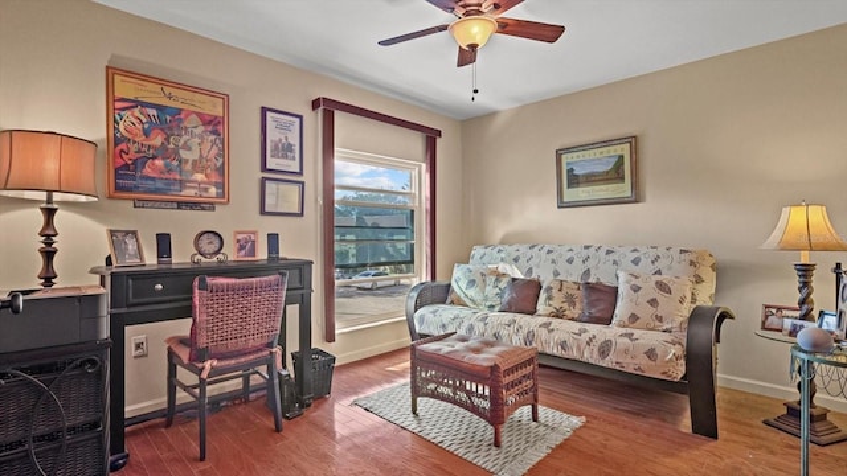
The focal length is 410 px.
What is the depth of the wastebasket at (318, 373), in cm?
278.3
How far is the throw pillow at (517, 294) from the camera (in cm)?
329.9
